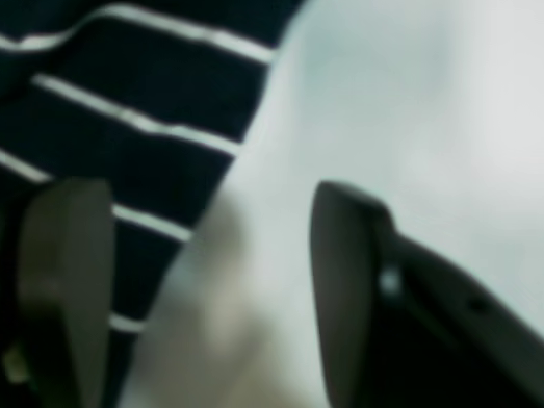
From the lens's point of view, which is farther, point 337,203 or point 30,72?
point 30,72

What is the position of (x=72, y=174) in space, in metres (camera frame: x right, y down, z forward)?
(-0.056, -0.008, 0.154)

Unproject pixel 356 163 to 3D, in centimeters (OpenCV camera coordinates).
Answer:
(2.0, -1.0, 14.8)

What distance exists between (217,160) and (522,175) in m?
0.073

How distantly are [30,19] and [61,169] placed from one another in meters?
0.042

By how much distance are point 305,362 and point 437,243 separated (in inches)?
1.70

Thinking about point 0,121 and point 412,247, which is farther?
point 0,121

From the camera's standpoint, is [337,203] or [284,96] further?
[284,96]

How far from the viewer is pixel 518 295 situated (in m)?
0.138

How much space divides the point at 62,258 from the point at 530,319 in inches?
4.21

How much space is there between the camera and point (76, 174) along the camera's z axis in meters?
0.154

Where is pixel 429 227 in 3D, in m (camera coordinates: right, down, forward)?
(0.037, 0.006, 0.143)

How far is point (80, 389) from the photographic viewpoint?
8.7 cm

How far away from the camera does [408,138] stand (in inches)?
5.79

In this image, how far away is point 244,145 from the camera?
5.98 inches

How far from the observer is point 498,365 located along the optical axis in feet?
0.222

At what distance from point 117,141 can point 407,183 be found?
0.250 ft

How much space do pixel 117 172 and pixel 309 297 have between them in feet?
0.200

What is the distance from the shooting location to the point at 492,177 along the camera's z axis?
14.3 centimetres

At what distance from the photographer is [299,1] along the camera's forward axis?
0.485 ft

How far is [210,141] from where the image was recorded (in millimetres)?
151
